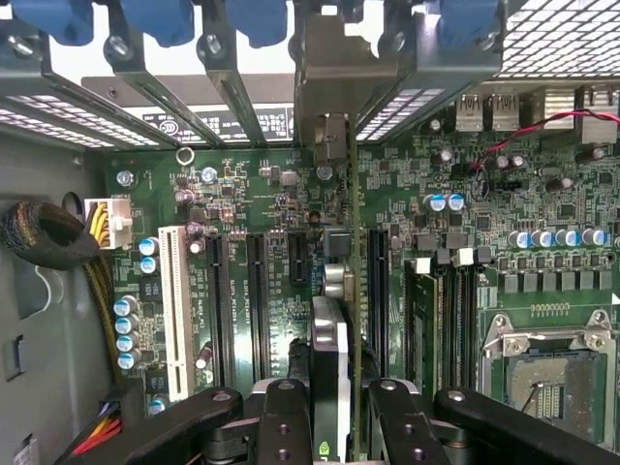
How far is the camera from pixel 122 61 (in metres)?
0.083

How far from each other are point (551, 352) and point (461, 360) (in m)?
0.050

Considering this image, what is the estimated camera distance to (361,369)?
0.123m

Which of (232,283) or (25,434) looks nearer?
(25,434)

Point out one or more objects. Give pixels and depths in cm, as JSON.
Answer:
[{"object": "motherboard", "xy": [243, 194], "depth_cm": 19.3}, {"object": "memory sticks", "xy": [421, 321], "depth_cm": 18.7}]

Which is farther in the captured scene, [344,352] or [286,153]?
[286,153]

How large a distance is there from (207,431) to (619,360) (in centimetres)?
23.1

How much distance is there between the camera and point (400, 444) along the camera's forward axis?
0.077 m

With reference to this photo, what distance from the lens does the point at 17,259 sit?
0.138 metres

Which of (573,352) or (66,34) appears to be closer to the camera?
(66,34)

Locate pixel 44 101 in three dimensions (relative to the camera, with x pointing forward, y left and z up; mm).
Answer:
(101, 71, 36)

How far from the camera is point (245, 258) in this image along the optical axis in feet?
0.643

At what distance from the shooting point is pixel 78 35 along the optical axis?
78 millimetres

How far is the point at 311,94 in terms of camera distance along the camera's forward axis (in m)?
0.107

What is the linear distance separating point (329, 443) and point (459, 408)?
44mm

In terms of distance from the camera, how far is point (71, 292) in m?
0.169

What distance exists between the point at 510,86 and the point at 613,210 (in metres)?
0.098

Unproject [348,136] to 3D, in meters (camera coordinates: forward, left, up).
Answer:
(0.128, -0.013, 0.034)
